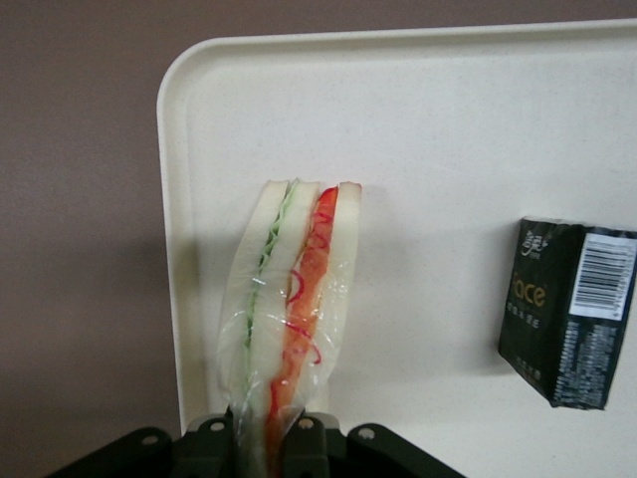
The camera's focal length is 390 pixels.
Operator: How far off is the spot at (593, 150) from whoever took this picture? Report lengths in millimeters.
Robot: 195
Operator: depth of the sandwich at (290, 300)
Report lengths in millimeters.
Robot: 140
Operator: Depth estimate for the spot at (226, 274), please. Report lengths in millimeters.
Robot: 210
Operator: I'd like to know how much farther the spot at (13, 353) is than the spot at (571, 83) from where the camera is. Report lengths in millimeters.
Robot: 32
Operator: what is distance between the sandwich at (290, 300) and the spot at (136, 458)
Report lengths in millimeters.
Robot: 65
